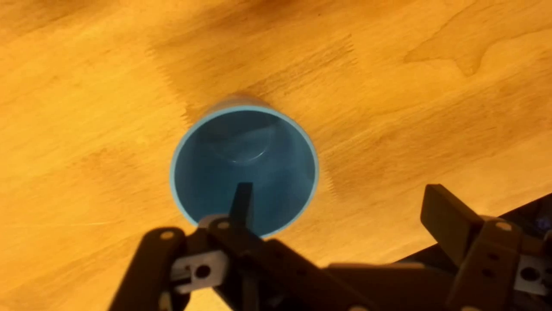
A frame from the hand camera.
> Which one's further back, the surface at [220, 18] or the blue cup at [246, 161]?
The blue cup at [246, 161].
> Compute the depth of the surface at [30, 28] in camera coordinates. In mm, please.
196 mm.
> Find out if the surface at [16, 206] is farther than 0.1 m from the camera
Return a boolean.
True
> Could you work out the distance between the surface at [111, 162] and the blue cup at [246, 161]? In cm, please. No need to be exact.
10 cm.
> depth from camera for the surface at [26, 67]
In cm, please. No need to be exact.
20 cm.
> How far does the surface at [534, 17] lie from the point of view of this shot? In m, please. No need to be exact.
0.24 m.
